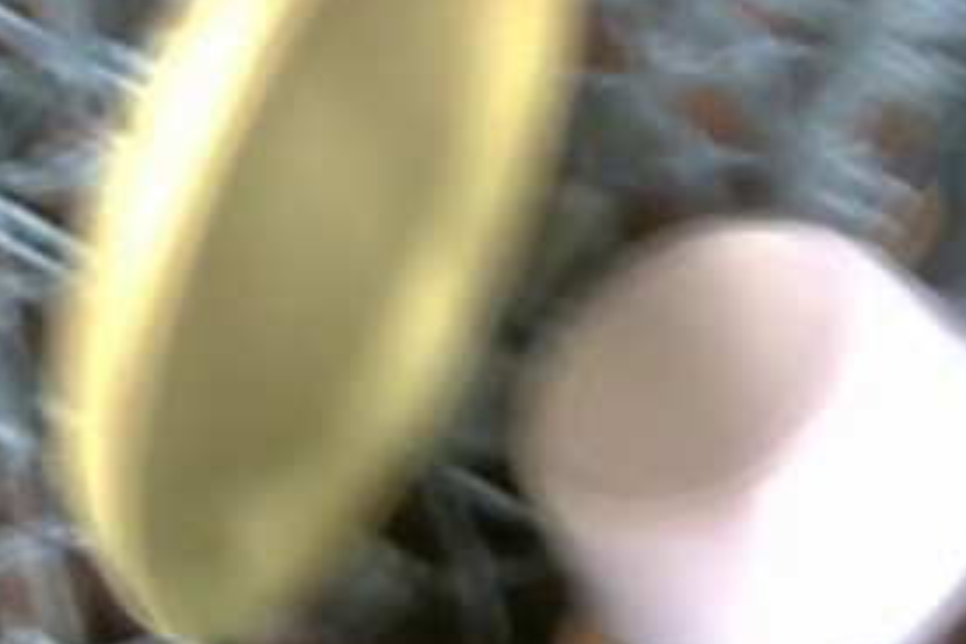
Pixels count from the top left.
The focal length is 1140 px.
- If you were moving the white cup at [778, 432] instead, would you move it right or left, as the camera sees it, to put it dead centre?
- left
- Measured horizontally, which side edge of the photo is a longer distance from the white cup: right or left?
- left
